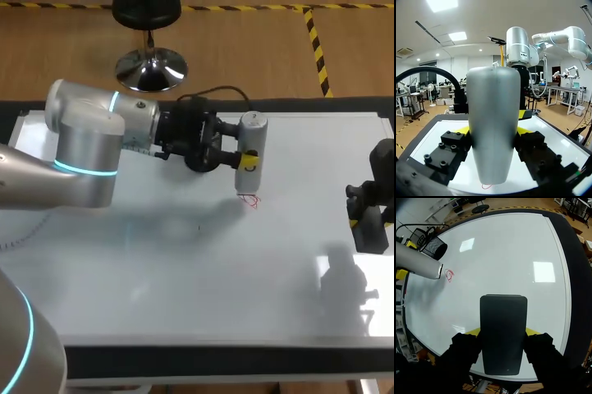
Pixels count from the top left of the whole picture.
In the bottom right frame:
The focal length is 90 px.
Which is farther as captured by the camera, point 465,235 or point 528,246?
point 465,235

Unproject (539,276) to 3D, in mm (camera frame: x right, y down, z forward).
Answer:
(104, -46, 175)

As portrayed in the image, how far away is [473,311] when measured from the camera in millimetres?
208

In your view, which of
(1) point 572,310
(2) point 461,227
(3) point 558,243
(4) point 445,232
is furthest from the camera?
(4) point 445,232

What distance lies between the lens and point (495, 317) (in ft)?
0.281

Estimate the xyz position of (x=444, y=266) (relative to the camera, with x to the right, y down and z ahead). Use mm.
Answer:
(-178, -103, 259)

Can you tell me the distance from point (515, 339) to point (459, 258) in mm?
266

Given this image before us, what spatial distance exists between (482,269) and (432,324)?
0.891ft

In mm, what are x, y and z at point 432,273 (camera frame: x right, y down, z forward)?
(-154, -57, 168)

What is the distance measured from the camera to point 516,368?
7.9cm

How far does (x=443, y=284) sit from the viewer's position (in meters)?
0.249

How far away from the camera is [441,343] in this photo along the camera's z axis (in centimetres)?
23.2

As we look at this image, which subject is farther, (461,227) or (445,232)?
(445,232)

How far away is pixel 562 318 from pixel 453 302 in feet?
0.955

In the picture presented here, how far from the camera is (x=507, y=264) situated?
0.198 meters

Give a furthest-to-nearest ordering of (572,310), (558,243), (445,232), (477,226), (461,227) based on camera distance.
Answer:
(445,232), (461,227), (477,226), (558,243), (572,310)

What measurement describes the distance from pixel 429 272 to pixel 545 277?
277mm

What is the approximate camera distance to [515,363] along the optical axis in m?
0.081

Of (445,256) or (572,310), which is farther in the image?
(445,256)

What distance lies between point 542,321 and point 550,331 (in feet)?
0.116

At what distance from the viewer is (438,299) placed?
24.9 centimetres

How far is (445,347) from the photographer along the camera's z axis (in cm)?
22.6

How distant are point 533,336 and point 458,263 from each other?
26.6 cm
